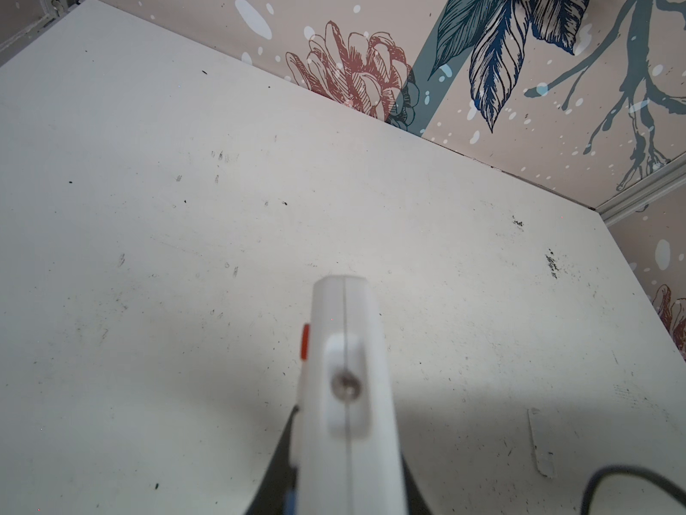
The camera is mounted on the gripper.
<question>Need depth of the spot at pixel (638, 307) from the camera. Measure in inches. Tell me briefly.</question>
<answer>In this image, the depth of the spot at pixel (638, 307) is roughly 23.5 inches.</answer>
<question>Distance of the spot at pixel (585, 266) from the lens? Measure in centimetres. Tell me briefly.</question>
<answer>From the lens, the spot at pixel (585, 266) is about 59.2 centimetres away.</answer>
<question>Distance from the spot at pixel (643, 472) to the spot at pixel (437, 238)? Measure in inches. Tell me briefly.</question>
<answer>The spot at pixel (437, 238) and the spot at pixel (643, 472) are 14.9 inches apart.</answer>
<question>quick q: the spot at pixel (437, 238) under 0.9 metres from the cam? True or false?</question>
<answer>True</answer>
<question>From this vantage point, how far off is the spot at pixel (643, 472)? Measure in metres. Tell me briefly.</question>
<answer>The depth of the spot at pixel (643, 472) is 0.389 metres.</answer>
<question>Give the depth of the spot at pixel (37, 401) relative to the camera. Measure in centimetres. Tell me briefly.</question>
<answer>The z-distance from the camera to the spot at pixel (37, 401) is 19.4 centimetres.</answer>
